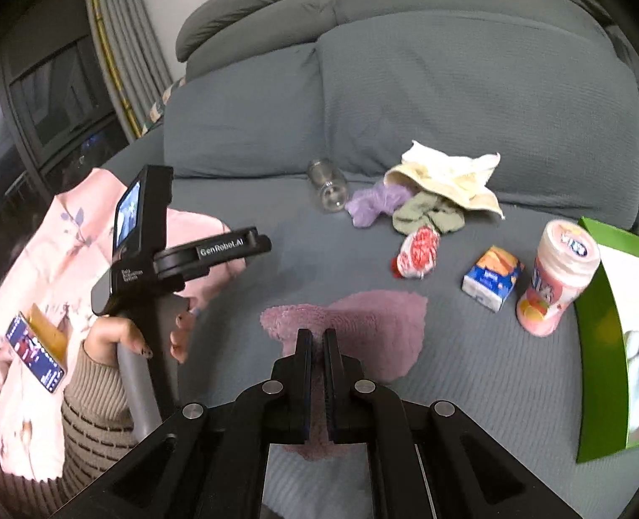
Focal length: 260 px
How far back from the lens is the blue tissue pack located at (492, 276)?
(A) 9.0 inches
(B) 30.2 inches
(C) 16.4 inches
=> A
Taking 30 inches as the threshold, is the red-white packet located at (418, 251) beyond it from the camera?
(A) Yes
(B) No
=> B
Depth to the grey sofa seat located at (465, 381), please.
(A) 3.9 inches
(B) 7.4 inches
=> B
Order the point at (394, 378) and the point at (294, 220) by distance to the camera: which is closest?
(A) the point at (294, 220)
(B) the point at (394, 378)
=> B
Tell me the distance from the viewpoint to the point at (137, 199).
(A) 24.8 inches
(B) 12.3 inches
(C) 6.1 inches
=> C
distance the grey sofa seat located at (465, 381) and the red-white packet located at (418, 251)
(A) 3.3 inches
(B) 5.7 inches
=> B
